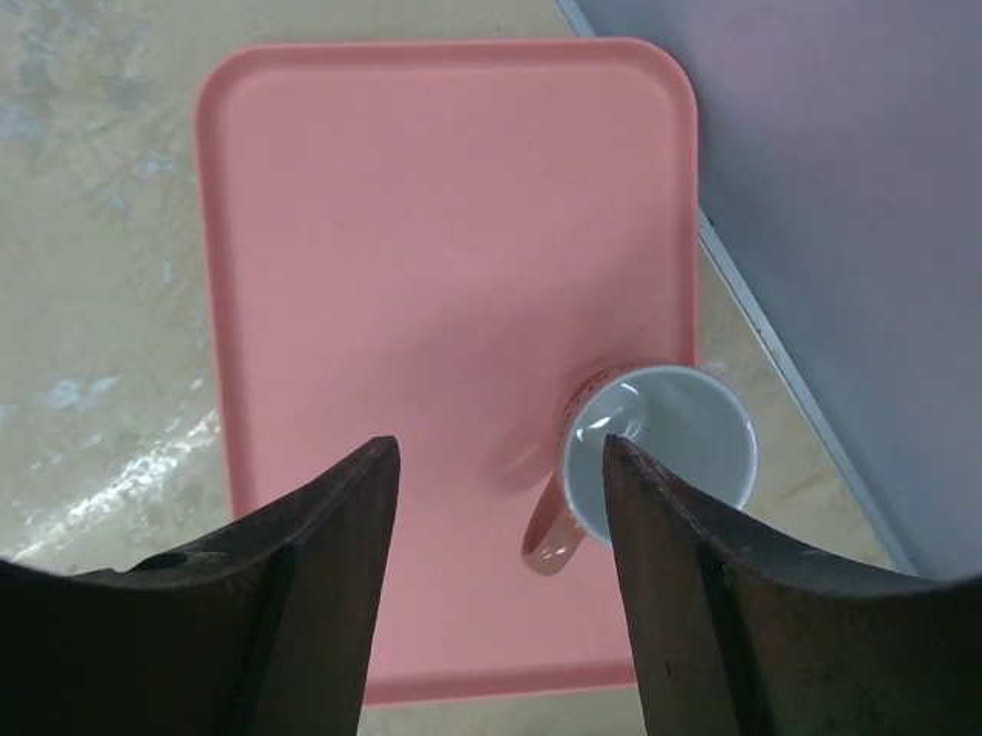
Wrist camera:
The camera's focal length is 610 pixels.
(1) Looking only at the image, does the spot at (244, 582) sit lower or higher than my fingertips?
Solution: The spot at (244, 582) is lower in the image.
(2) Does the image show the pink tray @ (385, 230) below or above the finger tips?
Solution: The pink tray @ (385, 230) appears above the finger tips in the image.
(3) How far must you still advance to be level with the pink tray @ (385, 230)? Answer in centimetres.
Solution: The remaining forward travel before the fingers are even with the pink tray @ (385, 230) is 14.6 centimetres.
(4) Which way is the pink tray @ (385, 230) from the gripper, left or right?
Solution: Horizontally, the pink tray @ (385, 230) is offset from the gripper to the left.
